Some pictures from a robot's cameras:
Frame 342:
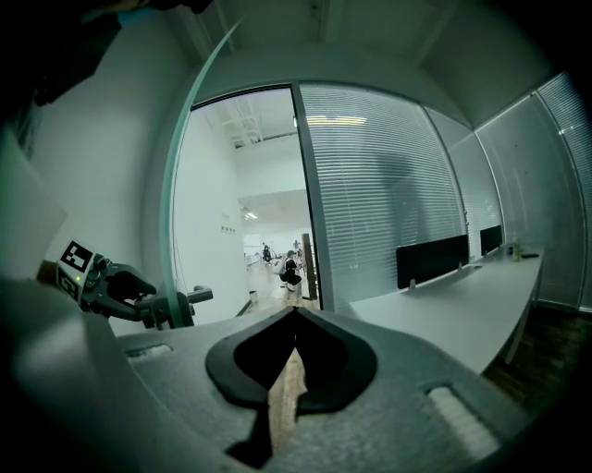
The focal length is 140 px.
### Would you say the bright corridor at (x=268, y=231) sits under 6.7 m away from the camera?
Yes.

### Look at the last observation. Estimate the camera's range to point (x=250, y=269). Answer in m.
Maybe 3.18 m.

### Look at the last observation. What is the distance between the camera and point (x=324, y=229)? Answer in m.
Approximately 0.69 m.

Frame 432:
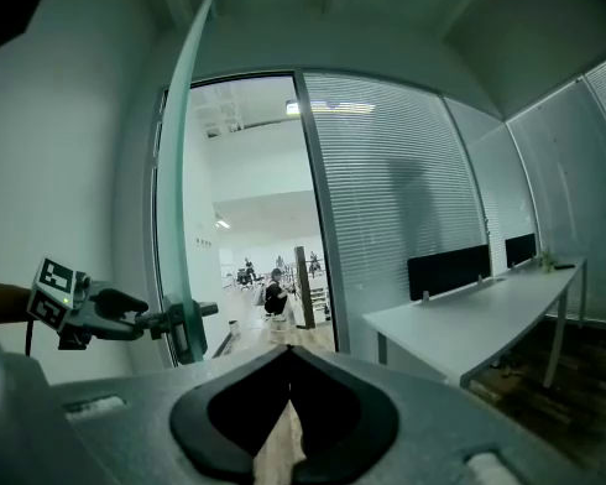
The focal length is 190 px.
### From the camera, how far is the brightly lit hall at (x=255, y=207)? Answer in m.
Its depth is about 3.07 m.

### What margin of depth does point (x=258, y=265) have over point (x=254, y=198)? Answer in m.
0.42 m more distance.

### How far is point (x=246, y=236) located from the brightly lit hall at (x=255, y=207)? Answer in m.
I'd say 0.54 m.

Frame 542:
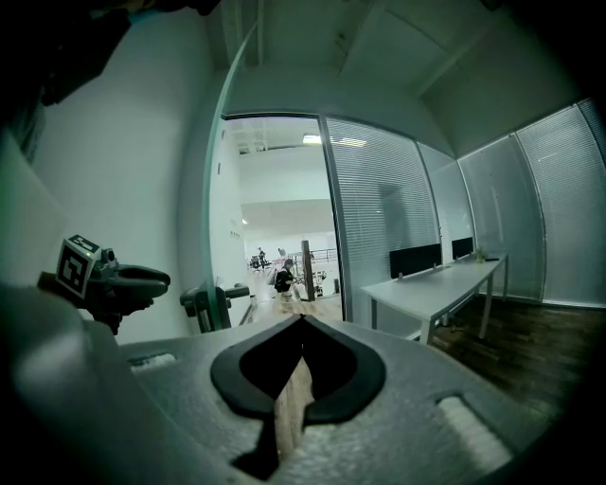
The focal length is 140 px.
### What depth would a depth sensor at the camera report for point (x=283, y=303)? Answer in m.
Approximately 2.91 m.

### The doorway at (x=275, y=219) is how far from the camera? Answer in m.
Somewhere near 3.22 m.

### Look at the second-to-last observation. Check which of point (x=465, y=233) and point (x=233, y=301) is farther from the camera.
The more distant is point (x=233, y=301).

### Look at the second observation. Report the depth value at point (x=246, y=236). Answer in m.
Roughly 3.16 m.

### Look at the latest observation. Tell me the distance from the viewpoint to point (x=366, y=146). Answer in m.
The depth is 1.15 m.

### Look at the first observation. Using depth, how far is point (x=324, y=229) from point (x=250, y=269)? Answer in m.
Close to 2.91 m.

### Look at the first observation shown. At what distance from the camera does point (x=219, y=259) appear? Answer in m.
Estimated at 1.74 m.

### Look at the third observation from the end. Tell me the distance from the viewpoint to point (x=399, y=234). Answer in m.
Close to 0.70 m.

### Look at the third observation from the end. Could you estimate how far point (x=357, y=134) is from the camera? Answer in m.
About 0.74 m.

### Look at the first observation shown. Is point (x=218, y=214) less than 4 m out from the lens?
Yes.

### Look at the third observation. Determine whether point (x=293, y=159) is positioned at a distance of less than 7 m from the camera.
Yes.

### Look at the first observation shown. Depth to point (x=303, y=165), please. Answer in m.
Depth: 0.73 m.

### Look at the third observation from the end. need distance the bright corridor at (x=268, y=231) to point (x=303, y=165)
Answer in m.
About 2.41 m.

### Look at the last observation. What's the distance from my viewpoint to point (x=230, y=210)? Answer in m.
About 2.05 m.

